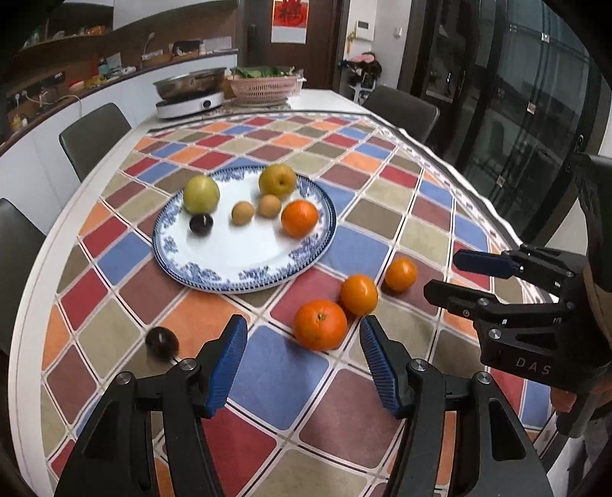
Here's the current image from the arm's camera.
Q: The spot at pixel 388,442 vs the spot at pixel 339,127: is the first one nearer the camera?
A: yes
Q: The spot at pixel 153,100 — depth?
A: ~124.2 centimetres
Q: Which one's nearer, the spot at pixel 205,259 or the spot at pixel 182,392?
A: the spot at pixel 182,392
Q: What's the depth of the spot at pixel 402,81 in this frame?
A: ~133.9 centimetres
